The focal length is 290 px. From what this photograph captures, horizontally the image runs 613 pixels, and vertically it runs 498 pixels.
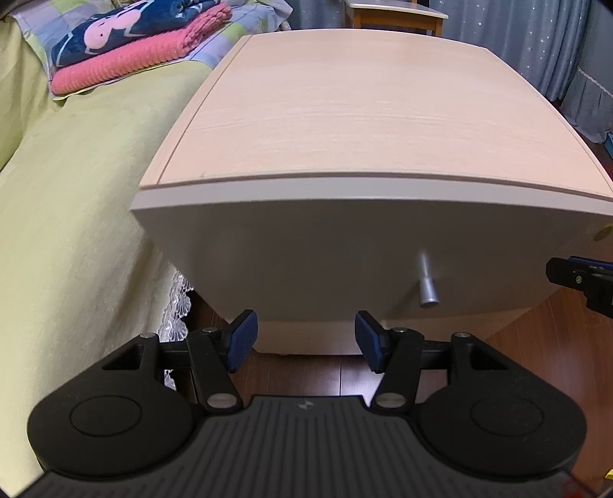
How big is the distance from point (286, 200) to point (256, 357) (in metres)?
0.48

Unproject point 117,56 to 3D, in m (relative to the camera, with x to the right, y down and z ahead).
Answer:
(-0.476, -0.480, 0.477)

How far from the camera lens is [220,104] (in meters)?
0.20

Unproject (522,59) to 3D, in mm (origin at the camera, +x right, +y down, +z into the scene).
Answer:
(1275, -1127, 1073)

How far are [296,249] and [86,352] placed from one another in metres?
0.28

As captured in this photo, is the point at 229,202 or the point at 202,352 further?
the point at 229,202

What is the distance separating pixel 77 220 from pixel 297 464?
35.7 cm

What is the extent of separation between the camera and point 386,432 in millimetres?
50

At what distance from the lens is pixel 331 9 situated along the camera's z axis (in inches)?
42.59

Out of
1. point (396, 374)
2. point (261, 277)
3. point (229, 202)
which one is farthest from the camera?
point (261, 277)

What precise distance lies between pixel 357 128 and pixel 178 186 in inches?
4.50

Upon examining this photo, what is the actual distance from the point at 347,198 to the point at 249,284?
0.12 metres

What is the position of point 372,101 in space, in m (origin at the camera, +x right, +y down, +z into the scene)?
(0.046, -0.107, 0.189)

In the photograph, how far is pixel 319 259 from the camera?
187 mm

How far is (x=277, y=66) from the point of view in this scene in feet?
0.80

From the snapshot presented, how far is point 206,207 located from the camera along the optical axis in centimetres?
14.8

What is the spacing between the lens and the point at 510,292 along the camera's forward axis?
0.755ft

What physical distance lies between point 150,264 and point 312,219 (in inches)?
13.93

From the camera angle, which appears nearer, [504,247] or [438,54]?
[504,247]

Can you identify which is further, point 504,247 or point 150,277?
point 150,277

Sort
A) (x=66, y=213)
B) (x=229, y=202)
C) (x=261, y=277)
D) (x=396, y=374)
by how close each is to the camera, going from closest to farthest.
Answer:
(x=396, y=374), (x=229, y=202), (x=261, y=277), (x=66, y=213)

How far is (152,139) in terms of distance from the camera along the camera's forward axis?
1.234 ft

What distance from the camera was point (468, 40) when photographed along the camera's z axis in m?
1.13
